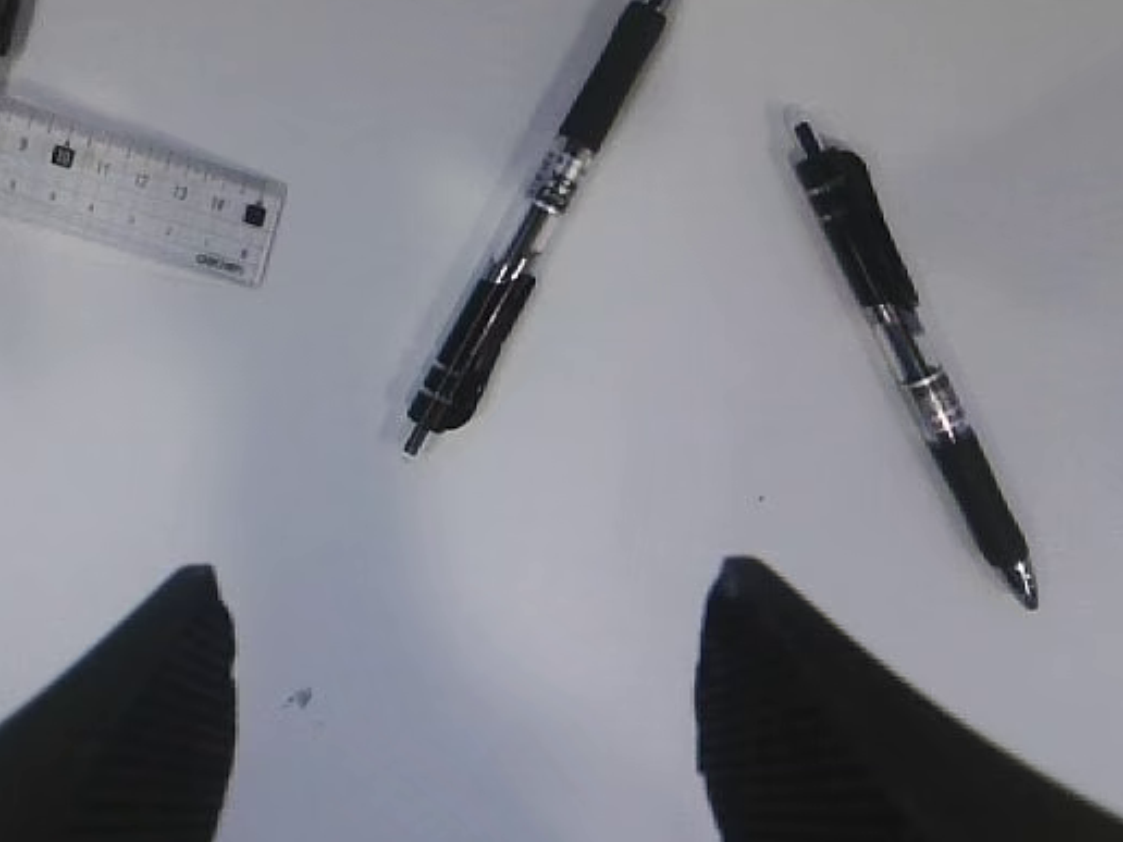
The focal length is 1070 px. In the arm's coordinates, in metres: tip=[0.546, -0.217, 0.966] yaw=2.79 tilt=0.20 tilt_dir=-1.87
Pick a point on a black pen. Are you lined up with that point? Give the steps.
Black pen: at (458, 375)
Going straight down, the gripper lands at: (453, 326)
Error right in the image ≈ 0.000 m
Error up in the image ≈ -0.013 m
Image right, in the arm's axes = (cos(yaw), sin(yaw)) = (cos(2.79), sin(2.79)) = (-0.939, 0.344)
Image up, in the arm's axes = (-sin(yaw), cos(yaw)) = (-0.344, -0.939)
Move = error right · image right + error up · image up = 0.000 · (-0.939, 0.344) + (-0.013) · (-0.344, -0.939) = (0.004, 0.012) m
Goal = tip + move = (0.546, -0.217) + (0.004, 0.012) = (0.550, -0.205) m
Length of the move = √(0.004² + 0.012²) = 0.013 m
Lined up (within 0.02 m)? 0.013 < 0.02, so yes
